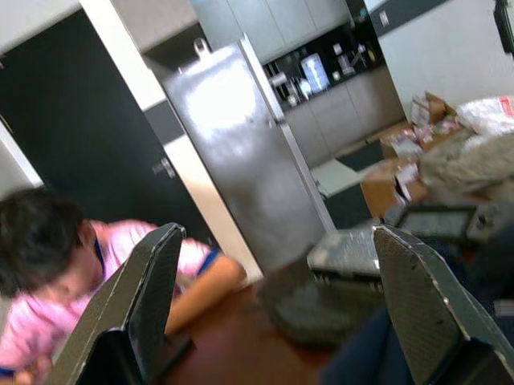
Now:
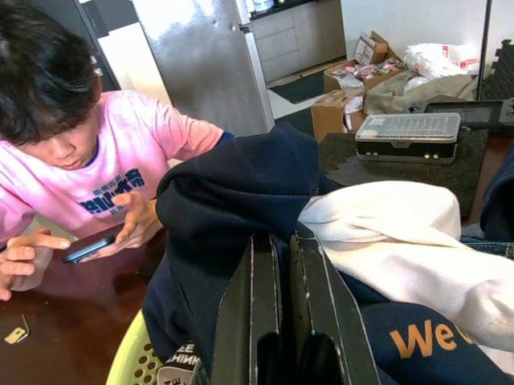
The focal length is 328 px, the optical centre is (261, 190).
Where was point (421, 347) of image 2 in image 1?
out of view
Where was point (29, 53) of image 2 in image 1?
[19, 235]
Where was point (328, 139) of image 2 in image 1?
[302, 255]
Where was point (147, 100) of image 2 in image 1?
[144, 232]
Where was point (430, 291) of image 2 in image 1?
out of view
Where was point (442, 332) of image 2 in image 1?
out of view
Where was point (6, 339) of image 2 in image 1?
out of view
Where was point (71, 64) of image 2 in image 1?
[53, 232]
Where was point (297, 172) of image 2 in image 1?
moved
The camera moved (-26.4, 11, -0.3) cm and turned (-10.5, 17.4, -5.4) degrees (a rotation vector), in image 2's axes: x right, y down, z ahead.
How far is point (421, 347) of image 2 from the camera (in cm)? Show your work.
In image 1: out of view, so can't triangulate
Depth by eye ≈ 8.9 cm
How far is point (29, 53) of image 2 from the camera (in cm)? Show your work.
In image 1: (19, 235)
Lens distortion: small
Corrected for the turn = (19, 235) rotated by (10.5, -17.4, 5.4) degrees = (-188, 142)
Shift in x = -188 - 29 = -217 px
Pixels from centre = -188 - 261 = -449 px
Depth = (focal length · move right - pixels from centre · move ahead) / shift = (328 · (-26.4) - (-449) · (-0.3)) / (-217) = (-8659.2 - 134.7) / (-217) = -8793.9 / (-217) = 40.5 cm
